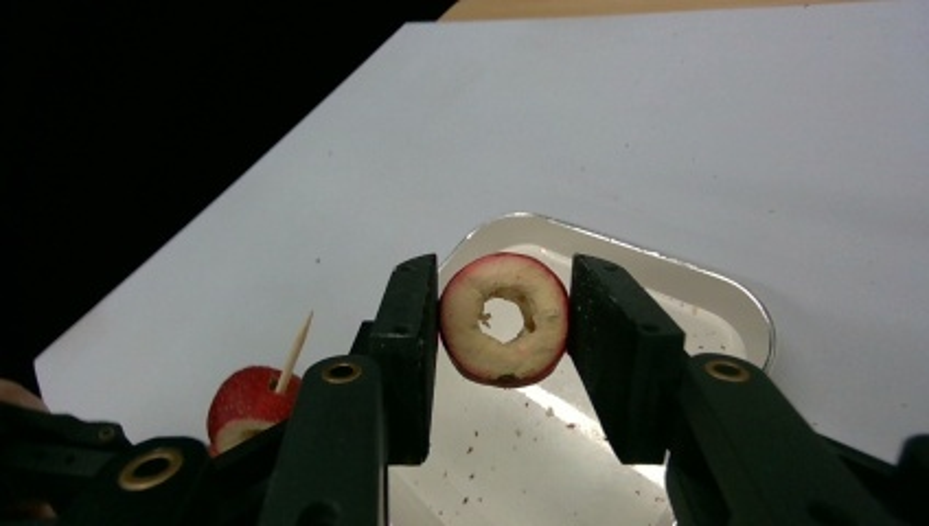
**Question:** Depth check: which is nearer the camera, the fruit @ [507, 277] or the tray @ [520, 467]?
[A] the tray
[B] the fruit
**Answer:** [B]

**Question:** open gripper how much for the fruit @ [507, 277]?
[A] 0.048 meters
[B] 0.105 meters
[C] 0.022 meters
[D] 0.231 meters
**Answer:** [C]

